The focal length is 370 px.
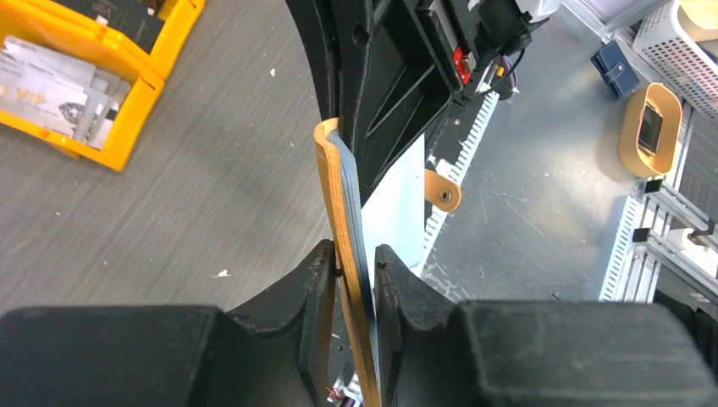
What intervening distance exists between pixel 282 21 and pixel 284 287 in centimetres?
52.3

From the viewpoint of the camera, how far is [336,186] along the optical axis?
122mm

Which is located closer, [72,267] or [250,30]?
[72,267]

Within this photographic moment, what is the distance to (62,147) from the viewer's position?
0.352m

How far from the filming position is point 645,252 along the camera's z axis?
0.705 meters

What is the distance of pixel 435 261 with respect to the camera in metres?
0.546

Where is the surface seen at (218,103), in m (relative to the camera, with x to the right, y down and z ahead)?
(-0.183, -0.134, 0.476)

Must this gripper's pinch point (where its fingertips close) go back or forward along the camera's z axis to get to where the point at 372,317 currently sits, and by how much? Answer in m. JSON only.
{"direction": "back", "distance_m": 0.020}

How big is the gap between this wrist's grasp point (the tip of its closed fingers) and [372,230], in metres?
0.059

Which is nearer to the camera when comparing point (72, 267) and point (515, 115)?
point (72, 267)

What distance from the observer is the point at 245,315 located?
0.073 metres

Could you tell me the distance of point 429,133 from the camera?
57.7 centimetres

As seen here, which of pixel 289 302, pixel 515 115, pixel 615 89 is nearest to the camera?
pixel 289 302

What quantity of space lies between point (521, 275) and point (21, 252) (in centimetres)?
66.3

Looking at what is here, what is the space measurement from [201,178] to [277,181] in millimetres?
93

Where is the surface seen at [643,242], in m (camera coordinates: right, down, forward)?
(0.542, 0.069, 0.687)

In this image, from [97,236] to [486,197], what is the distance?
0.538 metres

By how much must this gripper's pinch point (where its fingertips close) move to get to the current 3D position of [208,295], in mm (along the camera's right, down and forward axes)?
(-178, 90, 288)

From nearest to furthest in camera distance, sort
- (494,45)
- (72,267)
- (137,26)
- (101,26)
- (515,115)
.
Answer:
1. (101,26)
2. (72,267)
3. (137,26)
4. (494,45)
5. (515,115)

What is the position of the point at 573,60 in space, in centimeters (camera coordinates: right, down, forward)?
(42.6, -28.7, 71.8)

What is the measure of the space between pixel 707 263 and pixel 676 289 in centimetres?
9.6

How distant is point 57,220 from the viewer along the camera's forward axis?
0.399 metres

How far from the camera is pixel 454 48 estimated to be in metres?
0.176

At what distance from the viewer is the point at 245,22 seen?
50.5 cm

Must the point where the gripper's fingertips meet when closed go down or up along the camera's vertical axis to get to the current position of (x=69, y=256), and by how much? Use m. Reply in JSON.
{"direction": "down", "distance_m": 0.038}

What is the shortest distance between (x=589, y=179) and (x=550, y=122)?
5.17 inches

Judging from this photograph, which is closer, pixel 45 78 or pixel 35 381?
pixel 35 381
